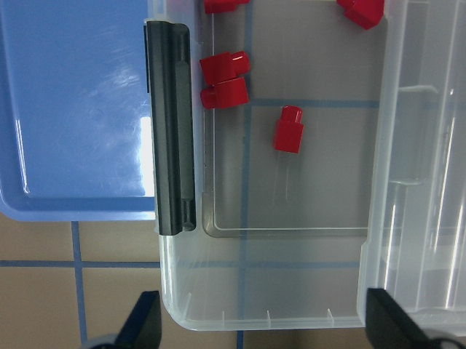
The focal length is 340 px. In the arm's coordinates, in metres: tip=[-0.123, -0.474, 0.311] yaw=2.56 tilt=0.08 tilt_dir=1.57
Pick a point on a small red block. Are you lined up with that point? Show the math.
Small red block: at (289, 129)
Going straight down, the gripper lands at: (235, 176)
Gap right in the picture ≈ 0.067 m
Gap up in the picture ≈ 0.066 m
Picture right, in the arm's axes = (cos(yaw), sin(yaw)) = (cos(2.56), sin(2.56)) = (-0.836, 0.549)
Picture up, in the arm's axes = (-sin(yaw), cos(yaw)) = (-0.549, -0.836)
Move = gap right × picture right + gap up × picture up = 0.067 × (-0.836, 0.549) + 0.066 × (-0.549, -0.836) = (-0.092, -0.018) m
Target = tip + move = (-0.123, -0.474) + (-0.092, -0.018) = (-0.215, -0.492) m
Length of the move = √((-0.092)² + (-0.018)²) = 0.094 m
Lined up (within 0.02 m)? 0.094 ≥ 0.02, so no
